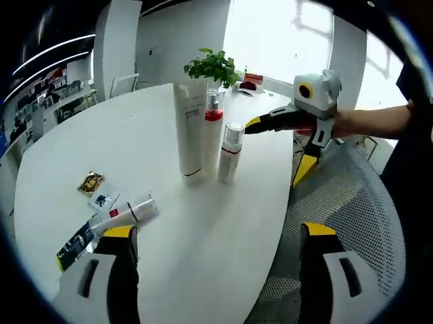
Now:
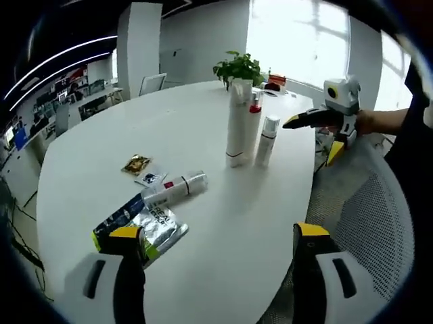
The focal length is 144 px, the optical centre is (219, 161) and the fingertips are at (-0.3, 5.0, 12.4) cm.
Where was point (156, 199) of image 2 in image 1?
[102, 229]
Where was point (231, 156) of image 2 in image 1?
[186, 175]
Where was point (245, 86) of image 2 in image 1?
[195, 88]
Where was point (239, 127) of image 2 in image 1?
[193, 141]
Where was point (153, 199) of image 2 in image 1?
[98, 229]
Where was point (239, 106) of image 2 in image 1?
[190, 114]
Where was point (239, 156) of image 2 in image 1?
[196, 174]
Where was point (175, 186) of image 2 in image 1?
[120, 215]
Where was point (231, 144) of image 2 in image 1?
[184, 161]
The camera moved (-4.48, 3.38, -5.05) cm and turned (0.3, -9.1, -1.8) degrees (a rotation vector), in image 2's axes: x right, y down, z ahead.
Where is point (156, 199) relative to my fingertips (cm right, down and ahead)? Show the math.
Same point in image 1: (102, 229)
Lens distortion: too large to triangulate
Estimated depth ≈ 21.4 cm
Right of the camera ≈ -10.4 cm
Down from the camera ≈ 6.3 cm
Offset = (right, down, depth) − fingertips = (-10.4, 6.3, 21.4) − (-0.3, 5.0, 12.4) = (-10.1, 1.3, 9.0) cm
Would closing now pinch that exact spot? no
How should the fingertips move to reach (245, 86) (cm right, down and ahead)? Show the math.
Same point in image 1: (195, 88)
Lens distortion: too large to triangulate
Estimated depth ≈ 22.7 cm
Right of the camera ≈ 4.5 cm
Down from the camera ≈ -13.3 cm
Offset = (right, down, depth) − fingertips = (4.5, -13.3, 22.7) − (-0.3, 5.0, 12.4) = (4.8, -18.3, 10.3) cm
Would closing now pinch that exact spot? no
